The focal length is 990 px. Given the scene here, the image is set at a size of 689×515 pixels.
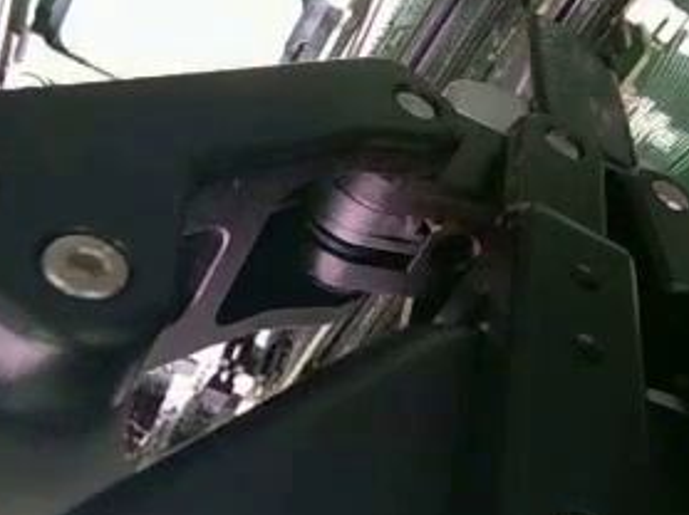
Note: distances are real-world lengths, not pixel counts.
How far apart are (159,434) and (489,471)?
0.768 feet

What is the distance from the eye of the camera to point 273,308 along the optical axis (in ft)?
0.360

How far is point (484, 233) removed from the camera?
11.5cm

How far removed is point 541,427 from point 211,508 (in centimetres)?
2.5

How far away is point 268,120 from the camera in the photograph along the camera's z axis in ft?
0.338

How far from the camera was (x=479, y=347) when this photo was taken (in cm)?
9.0

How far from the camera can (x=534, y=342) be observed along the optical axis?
0.084 m

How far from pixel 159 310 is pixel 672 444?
4.8 centimetres

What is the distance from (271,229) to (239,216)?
0.012 metres

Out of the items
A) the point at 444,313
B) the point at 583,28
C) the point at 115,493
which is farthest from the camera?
the point at 583,28

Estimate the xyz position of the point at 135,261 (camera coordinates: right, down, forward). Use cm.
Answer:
(-1.6, 0.0, 8.0)

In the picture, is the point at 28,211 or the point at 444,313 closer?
the point at 28,211

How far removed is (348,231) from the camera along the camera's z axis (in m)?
0.117

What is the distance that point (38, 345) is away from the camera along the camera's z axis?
0.072 m

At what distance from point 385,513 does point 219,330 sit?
0.039 metres

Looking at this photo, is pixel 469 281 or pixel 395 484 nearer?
pixel 395 484

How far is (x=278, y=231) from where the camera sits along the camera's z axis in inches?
4.52

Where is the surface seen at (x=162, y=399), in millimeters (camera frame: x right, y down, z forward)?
(-49, 39, 290)

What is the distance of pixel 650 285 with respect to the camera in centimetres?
11.4

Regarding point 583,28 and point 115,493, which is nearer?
point 115,493

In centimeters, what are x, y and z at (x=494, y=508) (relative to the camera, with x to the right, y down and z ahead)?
(1.0, 1.7, 6.8)

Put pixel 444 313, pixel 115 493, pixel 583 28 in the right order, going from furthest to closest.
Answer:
pixel 583 28, pixel 444 313, pixel 115 493
